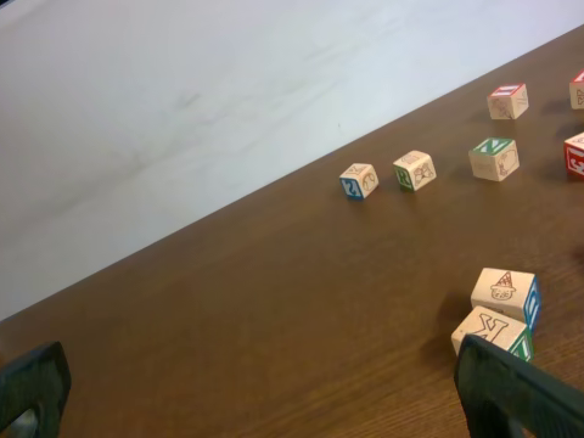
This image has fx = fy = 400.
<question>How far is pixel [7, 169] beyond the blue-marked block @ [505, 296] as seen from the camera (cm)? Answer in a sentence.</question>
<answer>The gap is 29.7 centimeters.</answer>
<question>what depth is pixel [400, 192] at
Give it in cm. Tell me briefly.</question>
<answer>Roughly 45.5 centimeters.</answer>
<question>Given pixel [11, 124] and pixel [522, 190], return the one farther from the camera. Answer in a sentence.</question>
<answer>Pixel [11, 124] lies farther out.</answer>
